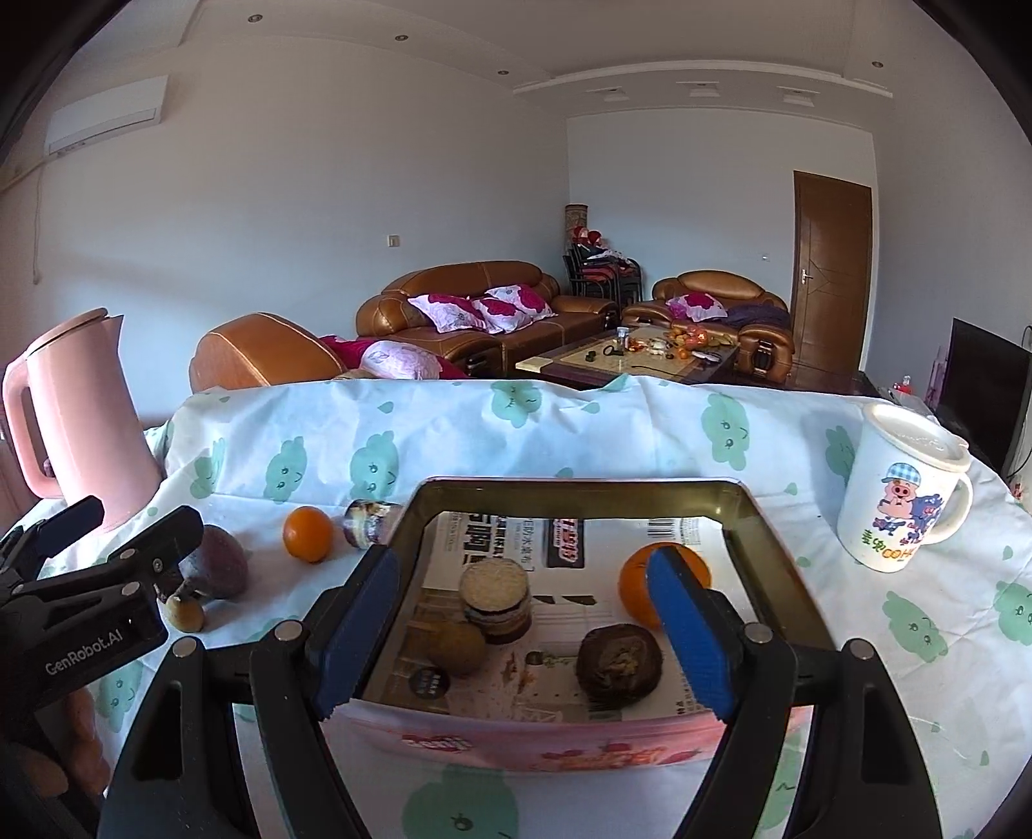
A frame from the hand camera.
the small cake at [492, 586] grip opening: 31 millimeters.
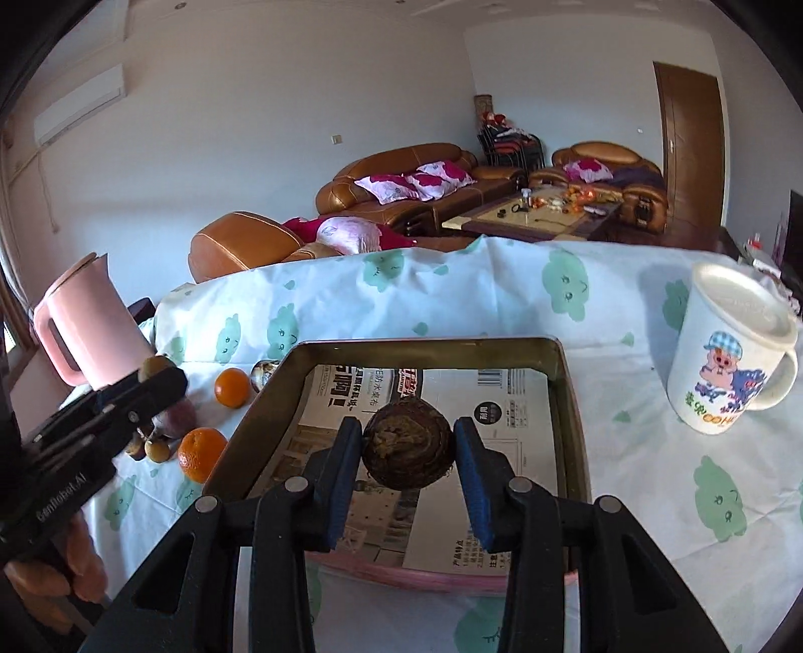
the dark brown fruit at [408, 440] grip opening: 34 millimeters.
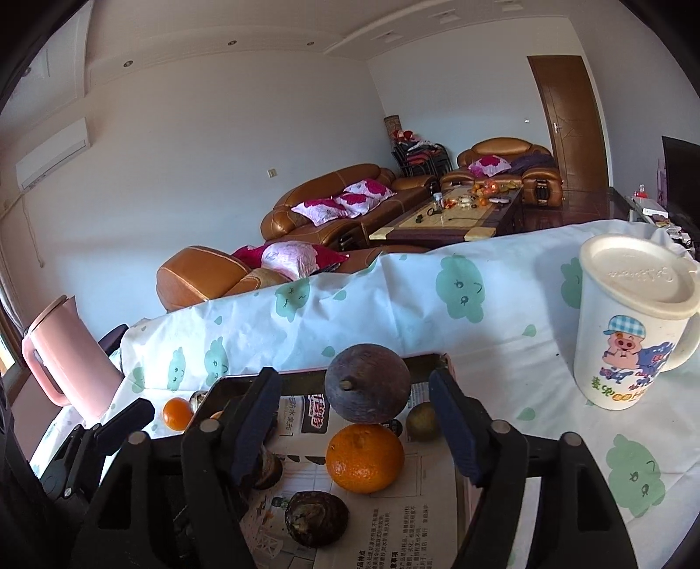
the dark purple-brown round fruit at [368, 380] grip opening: 45 millimeters.
